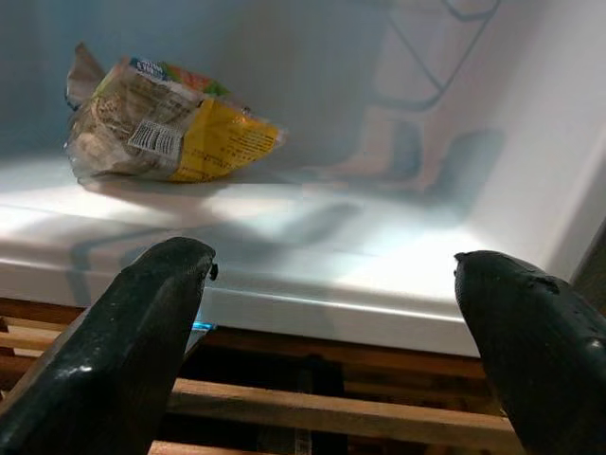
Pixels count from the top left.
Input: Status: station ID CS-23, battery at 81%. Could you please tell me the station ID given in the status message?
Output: Station ID CS-23
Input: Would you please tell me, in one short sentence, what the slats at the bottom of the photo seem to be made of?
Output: The slats seem to be made of wood.
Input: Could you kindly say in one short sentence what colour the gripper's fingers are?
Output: The gripper's fingers are black.
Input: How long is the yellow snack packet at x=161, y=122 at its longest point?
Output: 108 millimeters
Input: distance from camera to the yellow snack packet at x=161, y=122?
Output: 225 millimeters
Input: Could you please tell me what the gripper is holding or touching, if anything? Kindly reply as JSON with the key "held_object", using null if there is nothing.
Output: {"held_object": null}
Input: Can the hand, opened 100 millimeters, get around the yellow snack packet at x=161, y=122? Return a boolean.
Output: True
